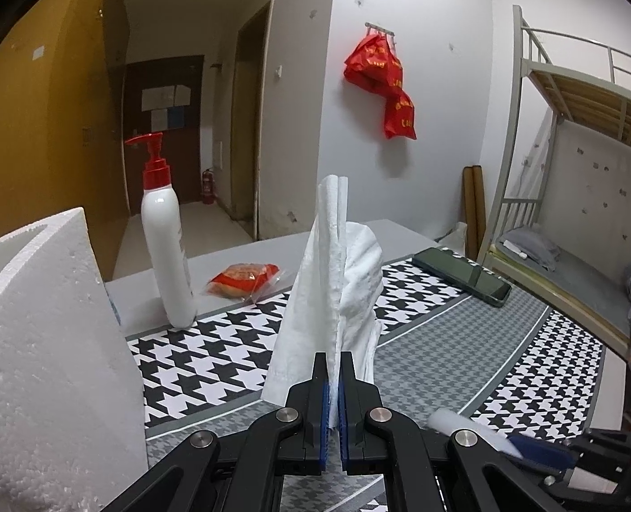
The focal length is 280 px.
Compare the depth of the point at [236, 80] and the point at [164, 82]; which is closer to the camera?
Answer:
the point at [236, 80]
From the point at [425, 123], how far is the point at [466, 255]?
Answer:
approx. 3.7 ft
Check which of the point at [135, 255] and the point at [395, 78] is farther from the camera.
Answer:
the point at [135, 255]
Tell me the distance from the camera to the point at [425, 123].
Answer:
approx. 5.0 ft
